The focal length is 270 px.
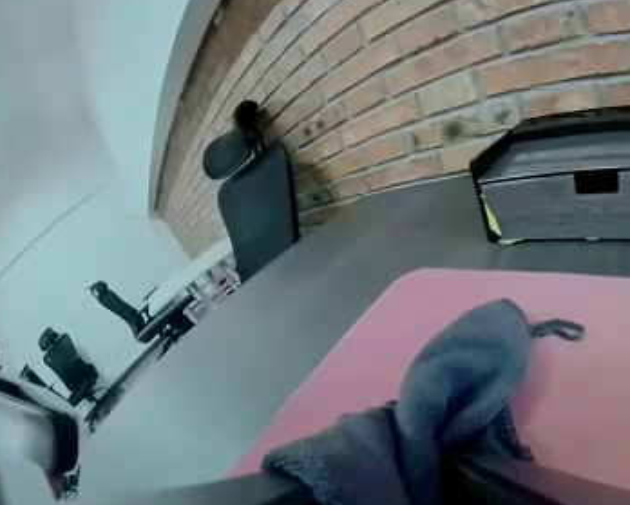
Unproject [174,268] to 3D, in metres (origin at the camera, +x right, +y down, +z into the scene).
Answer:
(-1.889, 0.162, 3.811)

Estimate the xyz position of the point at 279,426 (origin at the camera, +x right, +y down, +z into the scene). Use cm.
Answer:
(-3.1, 11.6, 17.1)

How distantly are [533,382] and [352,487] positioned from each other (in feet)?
0.331

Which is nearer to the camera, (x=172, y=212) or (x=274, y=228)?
(x=274, y=228)

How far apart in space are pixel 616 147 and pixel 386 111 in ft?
1.489

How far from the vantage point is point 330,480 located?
63 mm

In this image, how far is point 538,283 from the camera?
0.477ft

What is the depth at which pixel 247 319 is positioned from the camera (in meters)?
0.387

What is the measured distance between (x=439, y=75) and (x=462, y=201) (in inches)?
9.92

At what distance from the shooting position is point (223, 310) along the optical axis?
491mm

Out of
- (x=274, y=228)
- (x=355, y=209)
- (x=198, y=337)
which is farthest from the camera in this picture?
(x=274, y=228)

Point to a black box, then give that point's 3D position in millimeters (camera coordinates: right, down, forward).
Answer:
(598, 185), at (193, -63, 131)

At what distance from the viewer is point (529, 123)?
0.945ft

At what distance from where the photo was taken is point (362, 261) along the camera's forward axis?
0.341 metres

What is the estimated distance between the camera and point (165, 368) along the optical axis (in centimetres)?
42.2

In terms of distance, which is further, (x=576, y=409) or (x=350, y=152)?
(x=350, y=152)

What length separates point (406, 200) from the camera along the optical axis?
0.503 metres

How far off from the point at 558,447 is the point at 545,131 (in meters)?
0.339

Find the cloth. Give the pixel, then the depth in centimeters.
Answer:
(433,406), 8.4 centimeters
